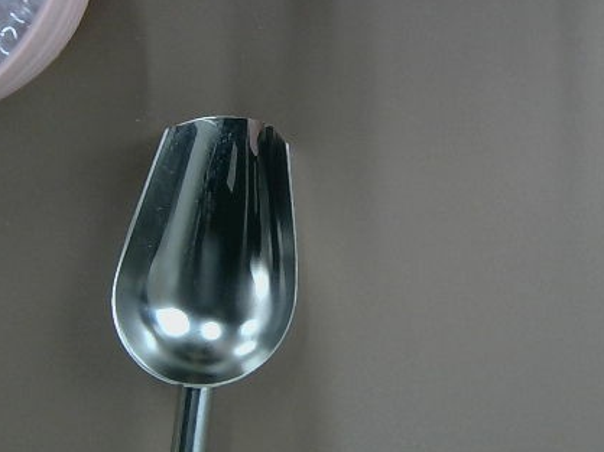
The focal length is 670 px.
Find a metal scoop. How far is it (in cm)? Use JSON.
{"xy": [203, 292], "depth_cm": 36.0}
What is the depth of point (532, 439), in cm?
38.7
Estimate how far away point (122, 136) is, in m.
0.389
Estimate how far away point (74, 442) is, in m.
0.398
